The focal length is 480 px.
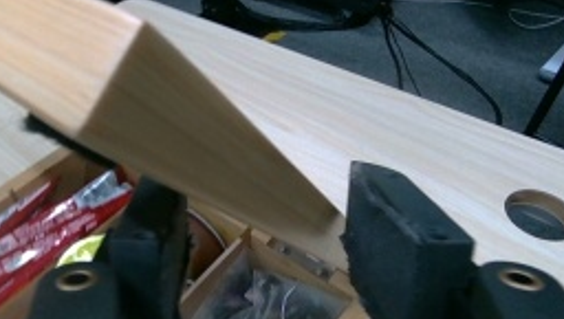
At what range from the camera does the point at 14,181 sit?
29.3 centimetres

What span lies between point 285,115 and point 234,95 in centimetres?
6.0

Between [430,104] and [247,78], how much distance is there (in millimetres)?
183

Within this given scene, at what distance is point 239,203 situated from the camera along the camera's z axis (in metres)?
0.077

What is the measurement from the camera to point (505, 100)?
4.939 ft

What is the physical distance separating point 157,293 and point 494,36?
6.243 feet

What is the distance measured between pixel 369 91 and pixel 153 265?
44.5 cm

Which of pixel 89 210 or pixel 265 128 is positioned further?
pixel 265 128

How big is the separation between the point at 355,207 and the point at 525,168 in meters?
0.373

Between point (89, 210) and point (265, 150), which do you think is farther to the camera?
point (89, 210)

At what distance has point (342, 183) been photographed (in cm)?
39.9

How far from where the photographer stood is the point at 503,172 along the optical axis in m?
0.414

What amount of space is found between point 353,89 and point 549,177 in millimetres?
187

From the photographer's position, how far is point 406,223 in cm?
7.9

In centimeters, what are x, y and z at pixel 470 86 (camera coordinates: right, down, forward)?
(57.1, -22.3, 154.5)

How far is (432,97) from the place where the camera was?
4.953ft

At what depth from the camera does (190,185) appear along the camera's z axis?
0.214 ft

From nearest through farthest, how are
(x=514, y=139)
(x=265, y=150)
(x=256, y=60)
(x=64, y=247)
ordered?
(x=265, y=150) → (x=64, y=247) → (x=514, y=139) → (x=256, y=60)

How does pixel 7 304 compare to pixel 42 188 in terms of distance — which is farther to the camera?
pixel 42 188

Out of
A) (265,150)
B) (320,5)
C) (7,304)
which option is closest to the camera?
(265,150)

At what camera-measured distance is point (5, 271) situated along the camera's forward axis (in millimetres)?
241

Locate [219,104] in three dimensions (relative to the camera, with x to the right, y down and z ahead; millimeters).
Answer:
(-8, -7, 62)

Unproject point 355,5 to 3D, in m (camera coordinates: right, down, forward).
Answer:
(0.255, -0.546, 1.741)
